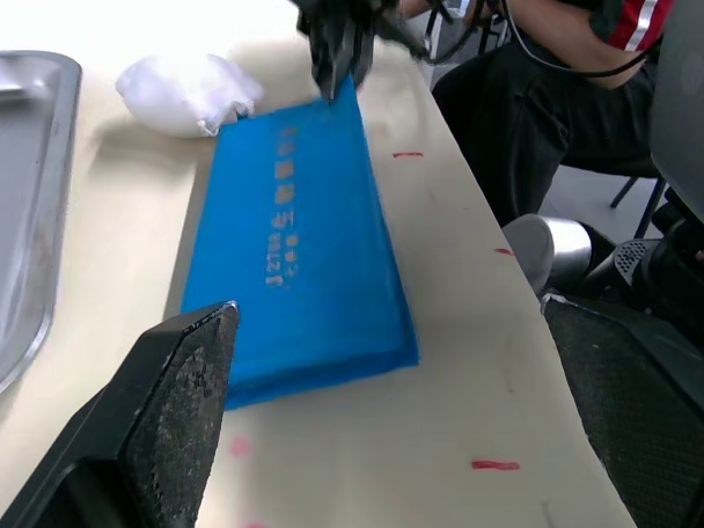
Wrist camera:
The distance from the camera to pixel (400, 185) is 27.7 centimeters.
The depth of pixel (639, 6) is 67.9 centimeters.
Measured in 3D, the distance from pixel (548, 41) to pixel (373, 449) is 83.2 centimeters.
Measured from the camera, pixel (227, 316) is 9.5 centimeters away.
